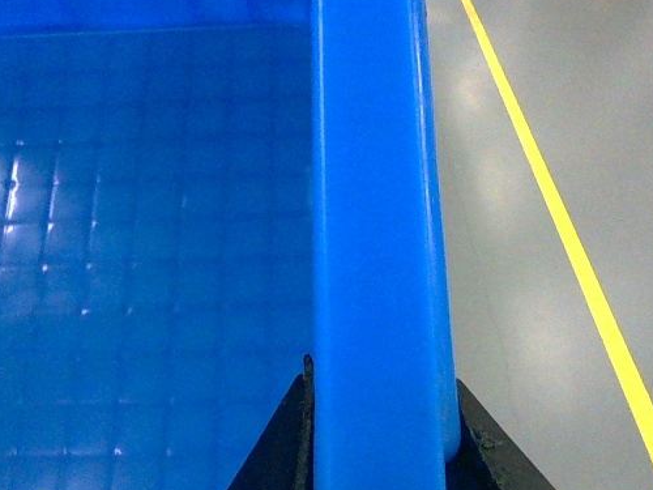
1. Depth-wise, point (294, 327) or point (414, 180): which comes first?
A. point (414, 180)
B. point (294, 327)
A.
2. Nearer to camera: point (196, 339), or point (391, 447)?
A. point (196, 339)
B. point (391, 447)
B.
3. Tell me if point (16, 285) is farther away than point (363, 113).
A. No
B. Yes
B.
